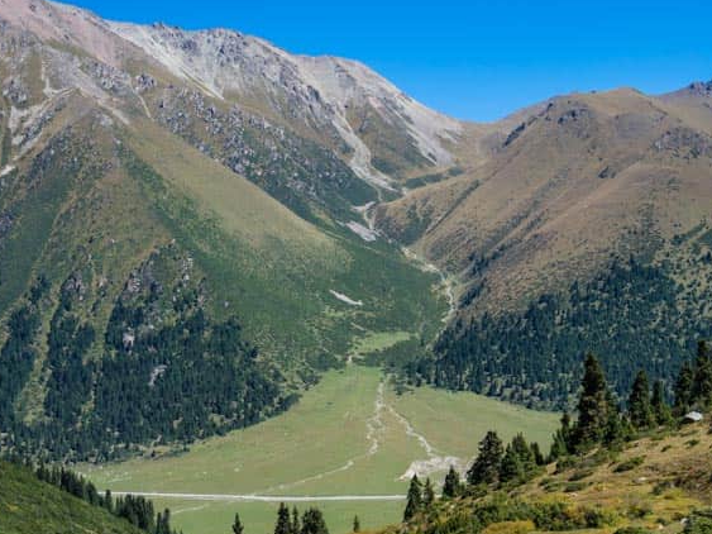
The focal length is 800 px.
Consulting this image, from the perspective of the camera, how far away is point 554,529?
6447 cm

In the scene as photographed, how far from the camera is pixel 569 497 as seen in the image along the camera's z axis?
74.9 meters

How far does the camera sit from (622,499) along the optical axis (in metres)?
68.0

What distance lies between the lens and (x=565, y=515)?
65968 mm

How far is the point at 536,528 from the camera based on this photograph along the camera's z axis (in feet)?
216

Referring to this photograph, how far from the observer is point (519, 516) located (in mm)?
69693
